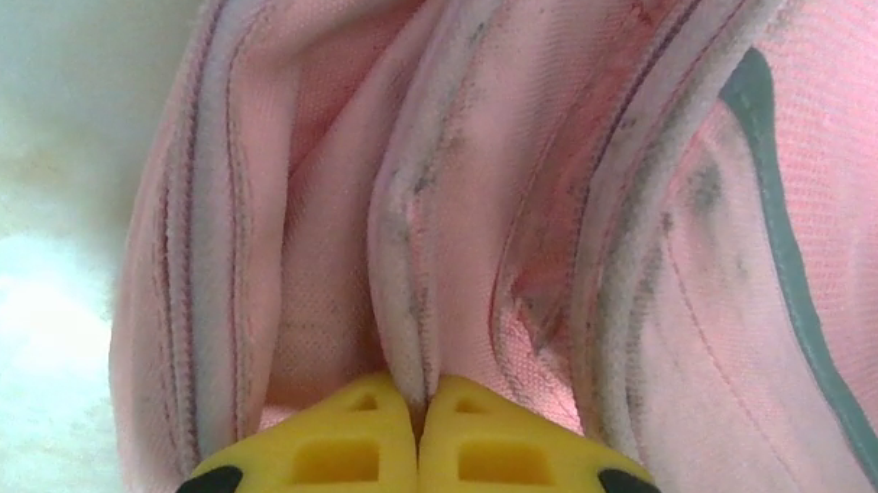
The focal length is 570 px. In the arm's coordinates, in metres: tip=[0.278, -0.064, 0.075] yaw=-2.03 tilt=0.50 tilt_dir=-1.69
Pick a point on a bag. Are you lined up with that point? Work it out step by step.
Bag: at (540, 138)
Where the gripper would land: (373, 351)
Error right in the image ≈ 0.040 m
Error up in the image ≈ 0.038 m
Image right, in the arm's axes = (cos(yaw), sin(yaw)) = (cos(-2.03), sin(-2.03)) = (-0.443, -0.896)
Image up, in the arm's axes = (-sin(yaw), cos(yaw)) = (0.896, -0.443)
Move = error right × image right + error up × image up = 0.040 × (-0.443, -0.896) + 0.038 × (0.896, -0.443) = (0.016, -0.053) m
Target = tip + move = (0.278, -0.064) + (0.016, -0.053) = (0.294, -0.117) m
Distance to move = √(0.016² + (-0.053)²) = 0.055 m
Lined up (within 0.02 m)? 0.055 ≥ 0.02, so no
